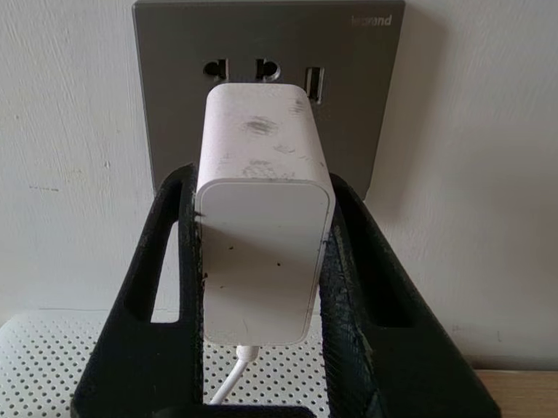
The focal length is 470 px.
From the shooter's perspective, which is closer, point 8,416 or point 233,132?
point 233,132

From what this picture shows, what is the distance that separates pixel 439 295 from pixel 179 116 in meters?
0.16

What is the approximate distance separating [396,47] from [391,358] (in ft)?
0.35

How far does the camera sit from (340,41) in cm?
14.9

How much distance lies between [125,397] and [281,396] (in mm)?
177

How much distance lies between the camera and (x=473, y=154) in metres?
0.19

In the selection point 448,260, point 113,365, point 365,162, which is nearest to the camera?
point 113,365

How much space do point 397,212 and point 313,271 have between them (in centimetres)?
10.3

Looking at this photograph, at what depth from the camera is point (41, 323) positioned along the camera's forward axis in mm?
223

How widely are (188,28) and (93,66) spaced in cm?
3.9

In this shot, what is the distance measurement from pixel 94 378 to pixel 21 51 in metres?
0.13

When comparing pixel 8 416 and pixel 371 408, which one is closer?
pixel 371 408

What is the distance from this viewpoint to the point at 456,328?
26.6cm

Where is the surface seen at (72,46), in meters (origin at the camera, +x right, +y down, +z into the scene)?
(-0.070, -0.055, 0.151)

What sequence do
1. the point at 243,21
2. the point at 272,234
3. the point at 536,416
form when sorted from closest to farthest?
the point at 272,234, the point at 243,21, the point at 536,416

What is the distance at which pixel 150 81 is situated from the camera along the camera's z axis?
0.15m

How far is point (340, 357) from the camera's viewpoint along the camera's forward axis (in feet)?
0.30

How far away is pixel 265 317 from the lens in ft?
0.41

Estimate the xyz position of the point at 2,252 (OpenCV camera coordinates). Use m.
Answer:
(-0.129, 0.021, 0.205)

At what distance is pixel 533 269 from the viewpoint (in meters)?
0.24

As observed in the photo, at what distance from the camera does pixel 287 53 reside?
0.15 m

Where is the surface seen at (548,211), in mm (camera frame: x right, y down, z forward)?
(112, 1, 214)

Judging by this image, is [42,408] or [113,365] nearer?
[113,365]
